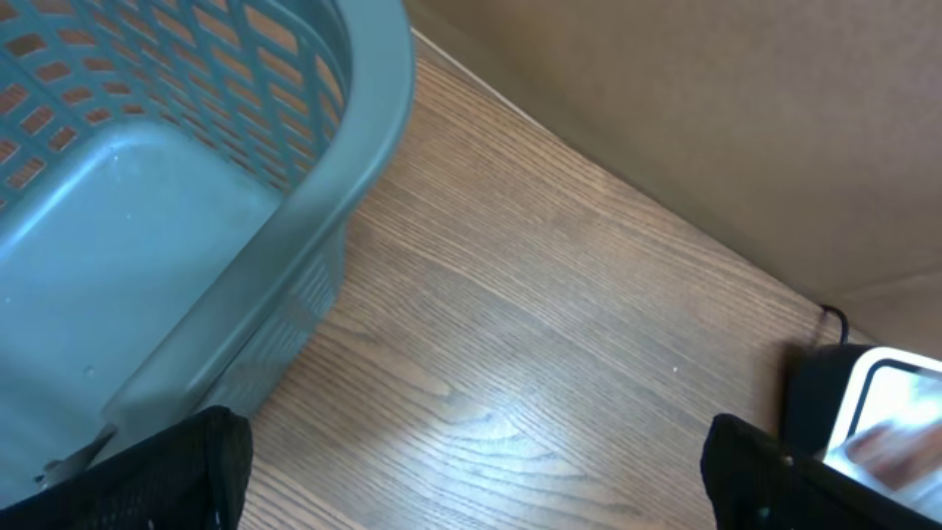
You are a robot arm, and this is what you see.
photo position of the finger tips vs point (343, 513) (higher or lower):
higher
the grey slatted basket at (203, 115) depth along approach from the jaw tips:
28 centimetres
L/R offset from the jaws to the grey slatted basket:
19 centimetres left
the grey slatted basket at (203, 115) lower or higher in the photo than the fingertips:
higher
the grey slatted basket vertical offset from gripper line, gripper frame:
2 centimetres up
